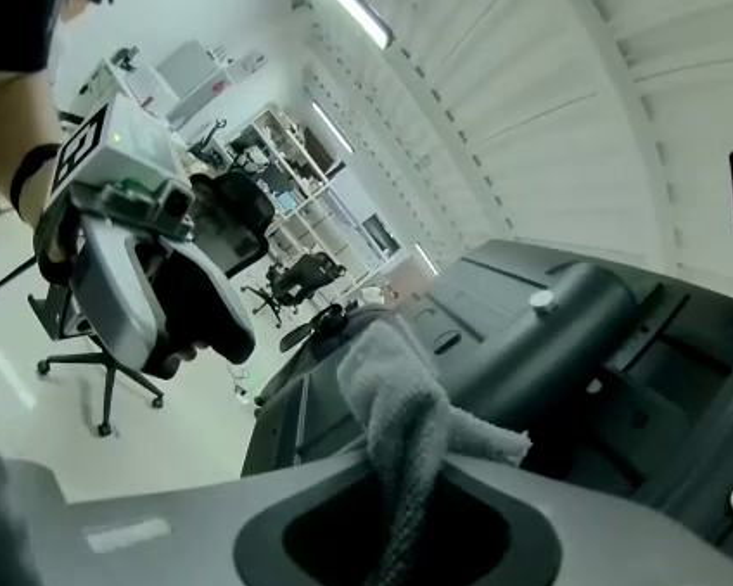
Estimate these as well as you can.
Comparing the surface at (x=593, y=235) and the cloth at (x=407, y=445), the smaller distance from the camera belongs to the cloth at (x=407, y=445).
Weighing the surface at (x=460, y=241) against the TV at (x=545, y=327) for camera distance, the nearer is the TV at (x=545, y=327).
Depth-wise, the surface at (x=315, y=391) exceeds the surface at (x=628, y=484) by 46 cm.
